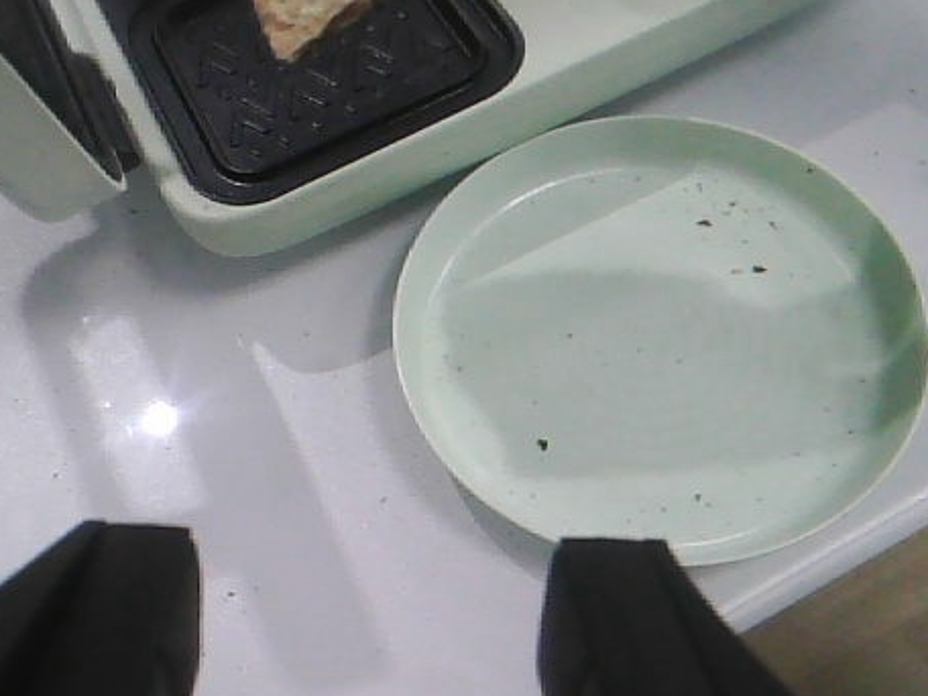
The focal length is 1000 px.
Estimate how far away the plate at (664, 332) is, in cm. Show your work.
Actual size ≈ 18.8 cm
Edge pixels: (397, 292), (925, 381)
Size in pixels = √((925 − 397)² + (381 − 292)²) = 535 px
Depth = focal length × actual size ÷ size in pixels = 1000 × 18.8 ÷ 535 = 35.1 cm
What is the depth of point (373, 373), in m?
0.396
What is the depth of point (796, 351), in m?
0.373
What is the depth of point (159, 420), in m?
0.397
